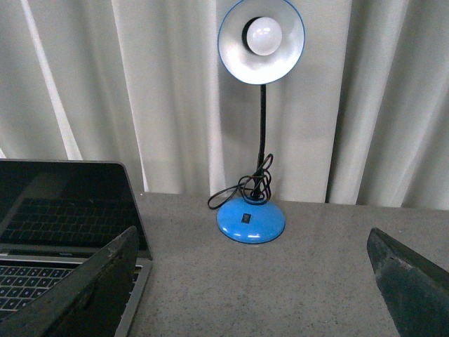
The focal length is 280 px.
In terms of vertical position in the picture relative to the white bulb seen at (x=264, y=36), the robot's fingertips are further down.
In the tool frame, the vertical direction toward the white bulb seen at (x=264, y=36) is up.
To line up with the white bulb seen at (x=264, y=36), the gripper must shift right.
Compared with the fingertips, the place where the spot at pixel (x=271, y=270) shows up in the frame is lower.
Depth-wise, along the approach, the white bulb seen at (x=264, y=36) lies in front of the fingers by 34cm.
